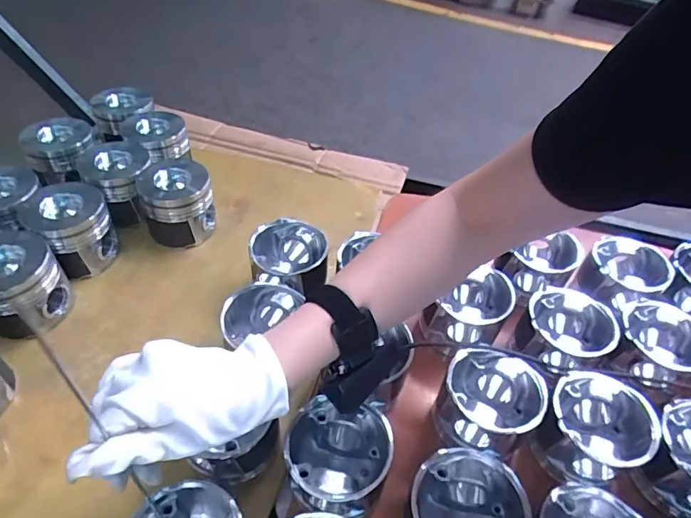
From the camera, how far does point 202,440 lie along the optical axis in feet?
1.030

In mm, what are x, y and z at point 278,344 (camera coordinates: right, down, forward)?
(-50, 64, 355)

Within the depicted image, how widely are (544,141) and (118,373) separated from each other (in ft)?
1.112

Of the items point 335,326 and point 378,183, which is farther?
point 378,183

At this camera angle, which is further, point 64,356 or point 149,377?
point 64,356

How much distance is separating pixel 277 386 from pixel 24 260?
14.97 inches

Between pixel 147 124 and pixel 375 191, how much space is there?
0.364 metres

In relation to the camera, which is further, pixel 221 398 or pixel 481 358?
pixel 481 358

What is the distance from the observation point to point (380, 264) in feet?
1.268

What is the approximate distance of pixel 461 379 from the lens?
19.92 inches

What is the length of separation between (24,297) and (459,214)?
1.539 ft

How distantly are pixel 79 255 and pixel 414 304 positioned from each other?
0.433 metres

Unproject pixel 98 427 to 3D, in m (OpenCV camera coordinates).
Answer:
(-0.149, 0.102, 0.288)

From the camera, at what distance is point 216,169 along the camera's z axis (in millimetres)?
790

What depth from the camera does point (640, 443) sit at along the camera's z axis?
0.455 m

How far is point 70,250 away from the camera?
1.900ft

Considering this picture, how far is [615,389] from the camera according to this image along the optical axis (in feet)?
1.534

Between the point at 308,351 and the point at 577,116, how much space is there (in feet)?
0.825

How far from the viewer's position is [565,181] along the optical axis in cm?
33.7

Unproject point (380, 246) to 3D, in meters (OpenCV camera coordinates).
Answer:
(0.029, -0.010, 0.397)

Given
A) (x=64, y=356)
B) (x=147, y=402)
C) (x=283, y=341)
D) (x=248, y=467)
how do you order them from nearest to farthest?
(x=147, y=402), (x=283, y=341), (x=248, y=467), (x=64, y=356)

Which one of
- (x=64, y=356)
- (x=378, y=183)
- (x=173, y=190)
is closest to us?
(x=64, y=356)

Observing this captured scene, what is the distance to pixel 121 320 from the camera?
0.585 metres
